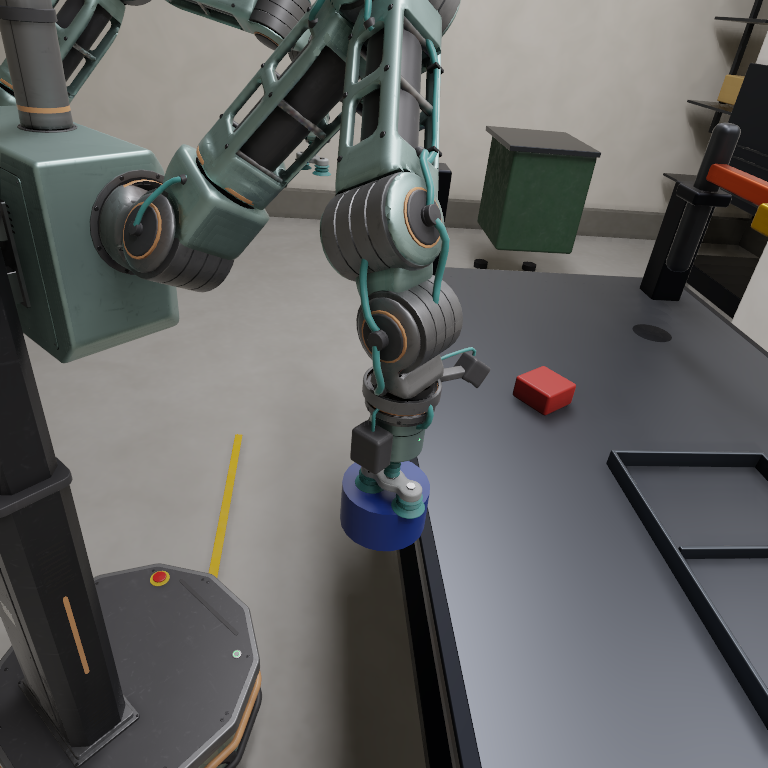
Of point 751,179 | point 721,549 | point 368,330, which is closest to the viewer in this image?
point 368,330

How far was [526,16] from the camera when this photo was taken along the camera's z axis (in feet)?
14.100

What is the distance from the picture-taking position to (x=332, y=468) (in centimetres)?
234.1

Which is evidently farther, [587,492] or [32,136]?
[587,492]

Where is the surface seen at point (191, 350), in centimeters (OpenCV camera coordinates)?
(-95.6, -16.6, 298.8)

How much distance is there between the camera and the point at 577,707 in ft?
2.307

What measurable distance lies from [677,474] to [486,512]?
39.1 cm

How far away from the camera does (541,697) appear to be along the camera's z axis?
71.0 cm

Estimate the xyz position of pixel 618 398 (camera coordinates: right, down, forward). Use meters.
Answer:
(0.503, 0.031, 1.292)

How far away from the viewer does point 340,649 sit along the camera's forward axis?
5.567 ft

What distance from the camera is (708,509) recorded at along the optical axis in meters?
1.017

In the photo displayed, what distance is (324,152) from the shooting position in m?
4.678

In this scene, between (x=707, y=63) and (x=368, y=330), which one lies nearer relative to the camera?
(x=368, y=330)

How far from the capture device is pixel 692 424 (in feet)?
4.044

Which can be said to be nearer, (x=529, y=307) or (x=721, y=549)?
(x=721, y=549)

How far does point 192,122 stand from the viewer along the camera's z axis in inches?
176.43

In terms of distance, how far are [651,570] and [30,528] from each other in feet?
2.986

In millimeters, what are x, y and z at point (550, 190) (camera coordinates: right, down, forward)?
(985, -1145, 3562)

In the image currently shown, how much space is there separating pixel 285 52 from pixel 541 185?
322.5 centimetres

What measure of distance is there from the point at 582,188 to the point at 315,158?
2.953 m

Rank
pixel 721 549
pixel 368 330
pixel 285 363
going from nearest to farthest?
pixel 368 330 → pixel 721 549 → pixel 285 363

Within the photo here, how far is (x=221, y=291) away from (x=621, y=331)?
259.9 centimetres

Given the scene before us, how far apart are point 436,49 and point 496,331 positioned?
101.7 cm
